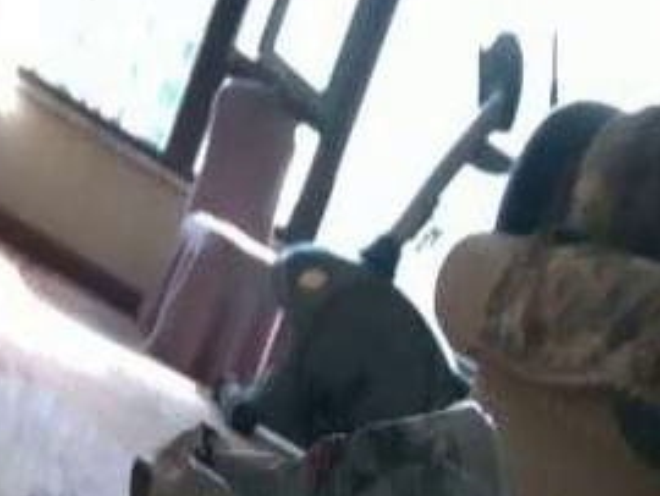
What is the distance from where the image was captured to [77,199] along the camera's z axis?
3141 millimetres

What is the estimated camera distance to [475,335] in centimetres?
158.0

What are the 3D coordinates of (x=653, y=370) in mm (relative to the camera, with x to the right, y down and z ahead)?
(392, 119, 1081)

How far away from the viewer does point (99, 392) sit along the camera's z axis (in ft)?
6.172

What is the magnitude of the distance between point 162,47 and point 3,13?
69.2 cm

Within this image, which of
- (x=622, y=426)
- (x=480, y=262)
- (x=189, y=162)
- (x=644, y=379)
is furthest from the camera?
(x=189, y=162)

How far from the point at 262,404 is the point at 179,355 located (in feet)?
1.249

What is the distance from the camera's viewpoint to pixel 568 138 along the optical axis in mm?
1737

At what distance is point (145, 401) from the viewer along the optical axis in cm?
209.3

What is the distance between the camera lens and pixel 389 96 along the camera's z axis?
12.119 feet

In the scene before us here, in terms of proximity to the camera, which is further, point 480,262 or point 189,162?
point 189,162

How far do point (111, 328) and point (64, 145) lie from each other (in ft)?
2.407

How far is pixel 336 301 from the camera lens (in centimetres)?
263.5

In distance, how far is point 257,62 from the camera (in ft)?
11.251

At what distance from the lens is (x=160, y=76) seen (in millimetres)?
3416

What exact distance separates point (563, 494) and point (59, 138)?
2.358m

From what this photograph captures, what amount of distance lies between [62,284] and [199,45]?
1012mm

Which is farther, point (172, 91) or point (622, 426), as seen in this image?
point (172, 91)

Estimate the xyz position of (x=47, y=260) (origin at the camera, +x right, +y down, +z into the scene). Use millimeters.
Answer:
(-1147, 29, 3105)

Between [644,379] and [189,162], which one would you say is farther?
[189,162]

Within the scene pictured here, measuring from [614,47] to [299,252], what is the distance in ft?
6.775

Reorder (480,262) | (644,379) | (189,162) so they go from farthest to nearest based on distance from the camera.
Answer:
(189,162)
(480,262)
(644,379)

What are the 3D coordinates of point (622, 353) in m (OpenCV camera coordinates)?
(0.376, 0.109, 1.143)
